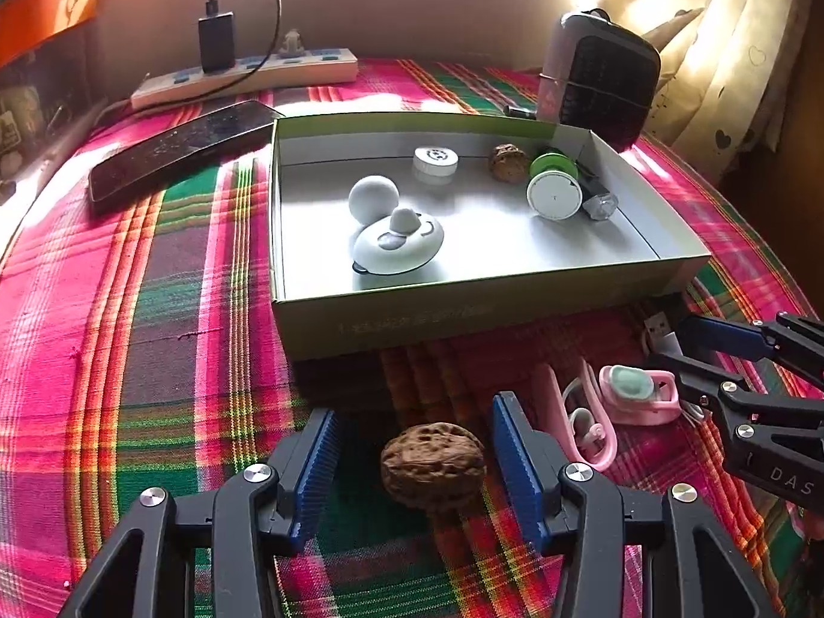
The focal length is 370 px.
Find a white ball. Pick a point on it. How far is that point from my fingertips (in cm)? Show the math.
Where the fingertips would meet: pixel (415, 402), depth ≈ 13.1 cm
White ball: pixel (374, 195), depth ≈ 17.3 cm
Forward = object depth - fingertip depth = 17.3 - 13.1 = 4.2 cm
Right of the fingertips ≈ -2.0 cm
Down from the fingertips ≈ -8.8 cm
Distance = sqrt(forward^2 + right^2 + down^2) = sqrt(4.2^2 + (-2.0)^2 + (-8.8)^2) = 10.0 cm
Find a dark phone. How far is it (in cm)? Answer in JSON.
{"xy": [150, 165], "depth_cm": 19.3}
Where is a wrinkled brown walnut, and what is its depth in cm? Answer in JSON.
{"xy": [434, 466], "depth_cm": 9.8}
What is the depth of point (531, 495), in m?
0.073
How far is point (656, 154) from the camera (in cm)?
37.7
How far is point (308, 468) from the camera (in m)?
0.081
